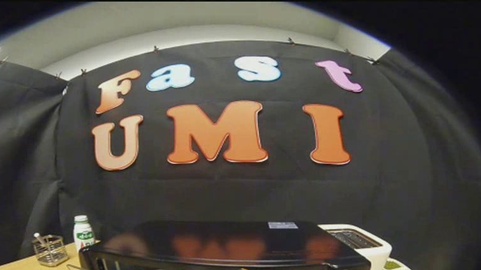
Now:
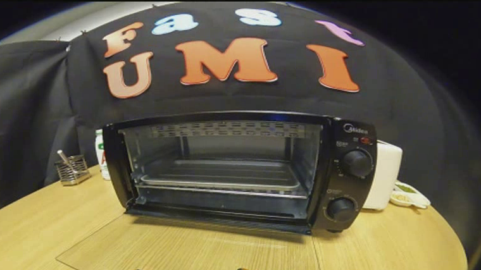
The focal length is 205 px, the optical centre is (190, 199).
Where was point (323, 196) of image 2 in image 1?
out of view
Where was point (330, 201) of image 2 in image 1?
out of view
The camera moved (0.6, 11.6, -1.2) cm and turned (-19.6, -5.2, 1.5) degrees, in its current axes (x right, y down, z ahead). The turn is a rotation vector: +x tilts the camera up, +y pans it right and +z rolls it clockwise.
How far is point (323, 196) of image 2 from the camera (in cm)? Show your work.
In image 1: out of view, so can't triangulate
Depth ≈ 21.7 cm
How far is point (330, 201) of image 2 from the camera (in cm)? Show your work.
In image 1: out of view, so can't triangulate
Depth ≈ 21.7 cm
